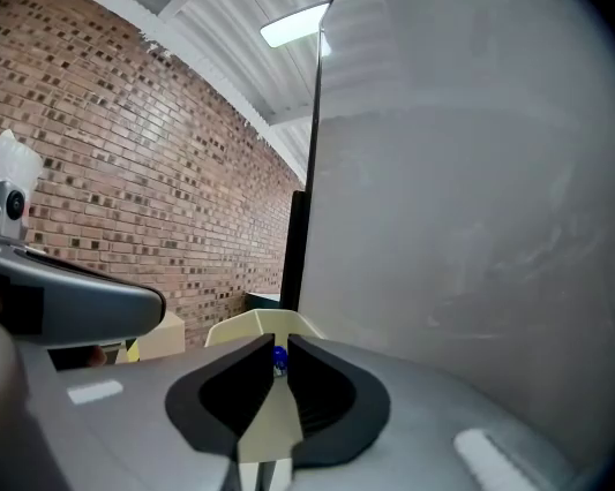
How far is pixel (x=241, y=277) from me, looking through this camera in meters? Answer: 1.77 m
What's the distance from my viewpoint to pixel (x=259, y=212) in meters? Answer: 2.01 m
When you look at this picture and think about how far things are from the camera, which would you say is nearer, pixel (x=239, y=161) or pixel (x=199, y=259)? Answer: Pixel (x=199, y=259)
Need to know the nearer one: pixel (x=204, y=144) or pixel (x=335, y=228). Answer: Pixel (x=335, y=228)
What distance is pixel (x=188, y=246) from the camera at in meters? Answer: 1.16 m
